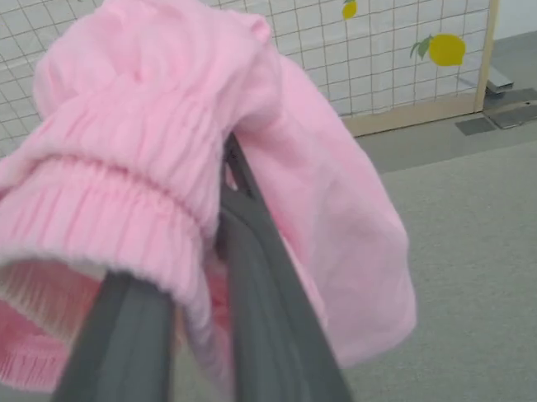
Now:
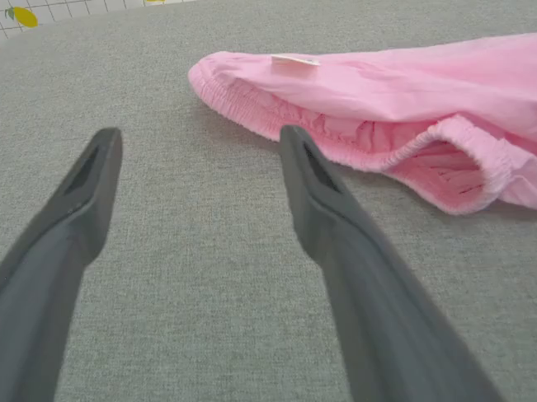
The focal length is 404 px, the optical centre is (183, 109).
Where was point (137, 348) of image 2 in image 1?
out of view
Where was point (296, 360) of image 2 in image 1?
out of view
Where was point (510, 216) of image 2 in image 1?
out of view
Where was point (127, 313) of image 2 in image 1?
out of view
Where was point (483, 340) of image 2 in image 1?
out of view
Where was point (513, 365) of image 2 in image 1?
out of view
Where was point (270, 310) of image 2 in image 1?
out of view
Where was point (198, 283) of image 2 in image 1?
out of view
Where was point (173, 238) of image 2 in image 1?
out of view
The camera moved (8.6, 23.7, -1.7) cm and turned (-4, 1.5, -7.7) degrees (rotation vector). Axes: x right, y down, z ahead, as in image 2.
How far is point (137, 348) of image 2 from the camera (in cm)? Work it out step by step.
Same point in image 1: out of view, so can't triangulate
Estimated depth ≈ 19.1 cm
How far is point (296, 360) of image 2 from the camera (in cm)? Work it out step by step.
Same point in image 1: out of view, so can't triangulate
Estimated depth ≈ 17.6 cm
